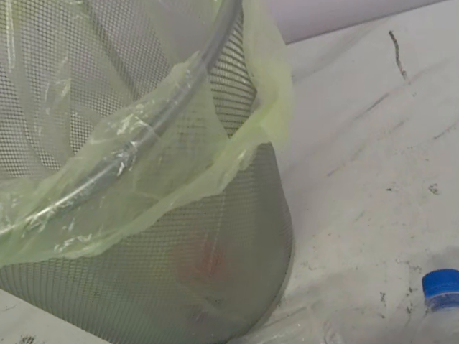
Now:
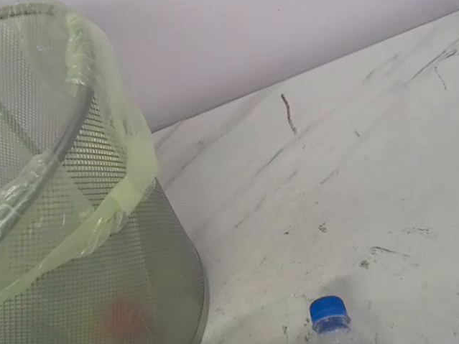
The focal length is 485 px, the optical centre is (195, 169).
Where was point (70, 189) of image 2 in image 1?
[208, 113]
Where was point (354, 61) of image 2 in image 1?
out of view
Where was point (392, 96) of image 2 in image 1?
out of view
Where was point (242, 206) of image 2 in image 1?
[336, 153]
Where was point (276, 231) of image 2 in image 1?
[376, 186]
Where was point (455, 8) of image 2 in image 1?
out of view
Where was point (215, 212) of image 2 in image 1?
[305, 156]
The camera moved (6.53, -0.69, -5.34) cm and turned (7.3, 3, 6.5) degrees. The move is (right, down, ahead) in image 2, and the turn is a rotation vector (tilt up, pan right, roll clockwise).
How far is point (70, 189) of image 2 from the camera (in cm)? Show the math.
Match in image 1: (208, 113)
Lens distortion: small
With the camera's turn undone = (208, 113) rotated by (-7.3, -3, -6.5) degrees = (180, 175)
Parallax in x = 180 − 70 = 110 px
Pixels from centre = 180 − 195 = -15 px
Depth = (focal length × move right − pixels from centre × move ahead) ÷ parallax = (485 × 6.53 − (-15) × (-5.34)) ÷ 110 = (3167.05 − 80.1) ÷ 110 = 3086.95 ÷ 110 = 28.1 cm
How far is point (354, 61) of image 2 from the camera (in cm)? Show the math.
Match in image 1: out of view, so can't triangulate
Depth by eye ≈ 61.7 cm
